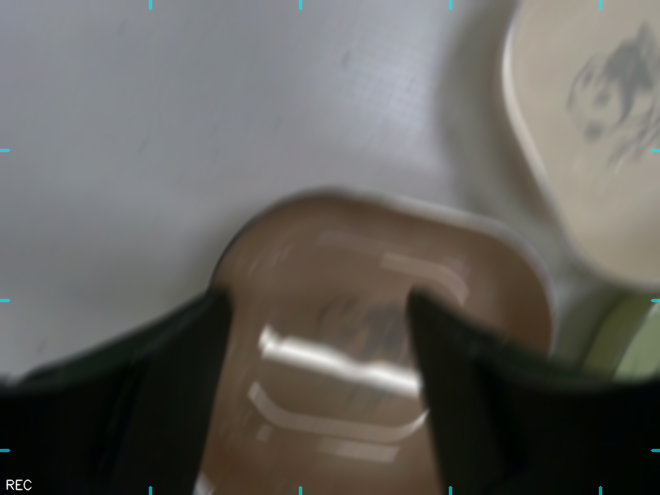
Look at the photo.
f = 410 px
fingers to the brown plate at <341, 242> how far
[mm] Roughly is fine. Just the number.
32

